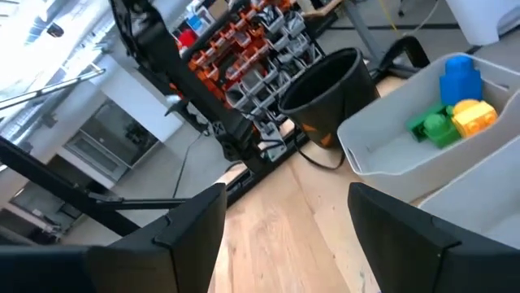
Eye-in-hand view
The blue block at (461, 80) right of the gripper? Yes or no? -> Yes.
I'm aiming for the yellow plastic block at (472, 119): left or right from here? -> The yellow plastic block at (472, 119)? right.
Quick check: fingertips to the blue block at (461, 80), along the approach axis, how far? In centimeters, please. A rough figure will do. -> Around 24 cm forward.
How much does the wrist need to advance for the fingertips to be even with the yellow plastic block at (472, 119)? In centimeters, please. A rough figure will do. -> 18 cm in the pointing direction.
